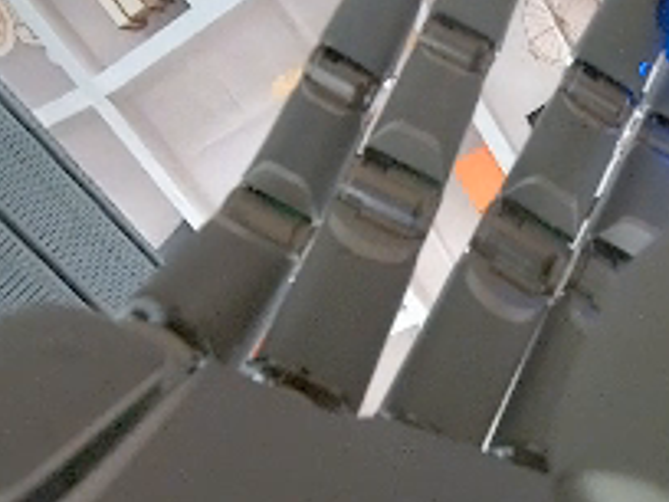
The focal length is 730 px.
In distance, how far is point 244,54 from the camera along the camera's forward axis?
66.5cm

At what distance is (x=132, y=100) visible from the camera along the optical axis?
728 millimetres

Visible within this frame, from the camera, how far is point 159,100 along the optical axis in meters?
0.719

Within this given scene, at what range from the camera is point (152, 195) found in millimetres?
775

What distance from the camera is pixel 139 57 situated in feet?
2.304

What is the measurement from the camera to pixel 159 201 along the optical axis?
2.549 ft
